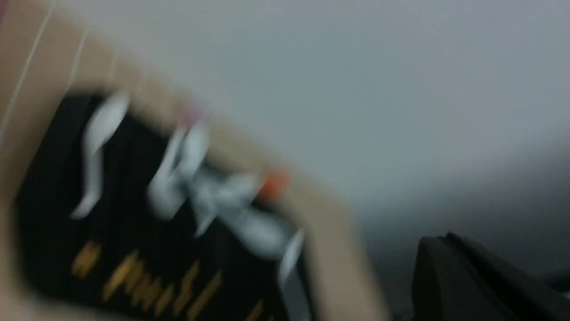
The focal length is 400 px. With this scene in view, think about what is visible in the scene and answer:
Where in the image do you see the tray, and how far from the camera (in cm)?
(48, 187), 35.6 cm

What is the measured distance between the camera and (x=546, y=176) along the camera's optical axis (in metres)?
1.05

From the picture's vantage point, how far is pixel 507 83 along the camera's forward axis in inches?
29.42

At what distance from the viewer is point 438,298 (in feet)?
0.30

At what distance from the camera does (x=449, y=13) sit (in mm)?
613

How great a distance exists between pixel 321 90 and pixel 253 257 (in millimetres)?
316

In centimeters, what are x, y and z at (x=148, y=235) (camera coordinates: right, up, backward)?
(-14.7, -8.1, -43.8)

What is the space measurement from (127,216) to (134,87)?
0.21 metres

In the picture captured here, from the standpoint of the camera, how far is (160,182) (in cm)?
49.1

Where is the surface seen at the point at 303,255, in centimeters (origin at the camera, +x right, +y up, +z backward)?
(3.1, -16.2, -68.7)

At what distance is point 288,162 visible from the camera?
2.785ft

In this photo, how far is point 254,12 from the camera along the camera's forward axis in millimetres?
583

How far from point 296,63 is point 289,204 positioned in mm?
263

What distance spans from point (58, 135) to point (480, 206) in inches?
42.82

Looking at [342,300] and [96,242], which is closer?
[96,242]

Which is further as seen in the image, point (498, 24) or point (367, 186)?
point (367, 186)

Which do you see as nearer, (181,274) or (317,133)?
(181,274)

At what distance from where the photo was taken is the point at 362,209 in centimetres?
100.8
